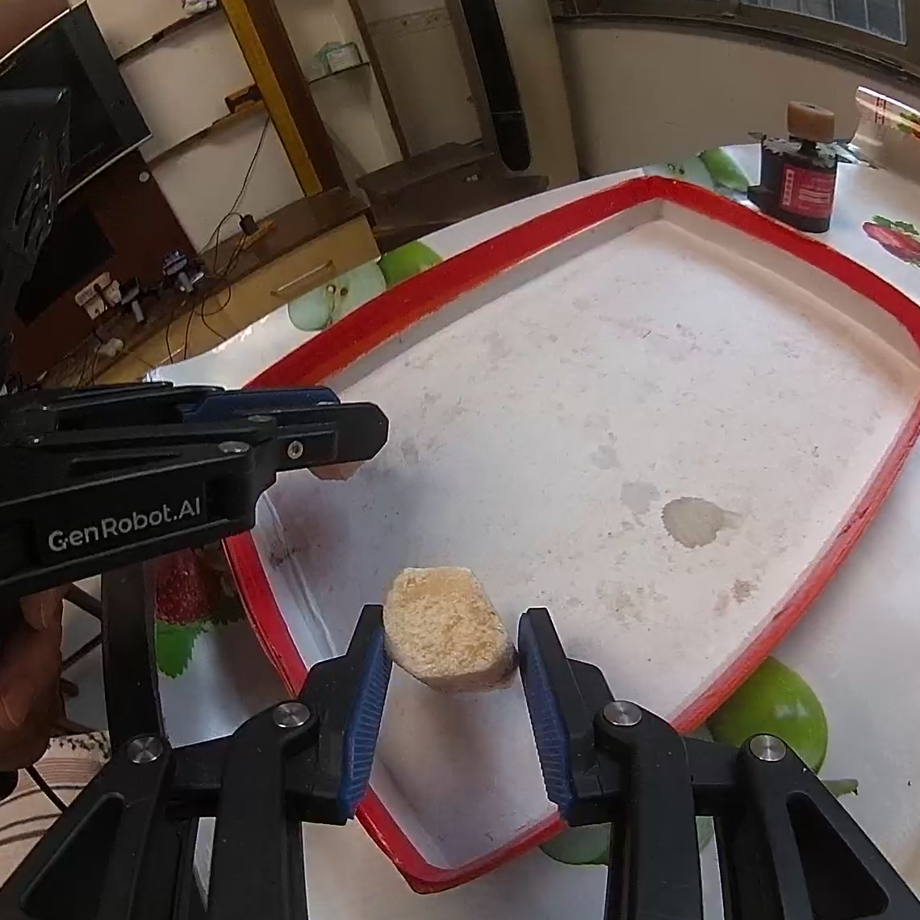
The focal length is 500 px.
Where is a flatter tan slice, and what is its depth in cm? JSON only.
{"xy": [448, 640], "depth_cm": 11.4}
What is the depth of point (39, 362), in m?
1.491
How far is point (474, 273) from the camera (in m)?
0.231
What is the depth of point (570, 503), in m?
0.167
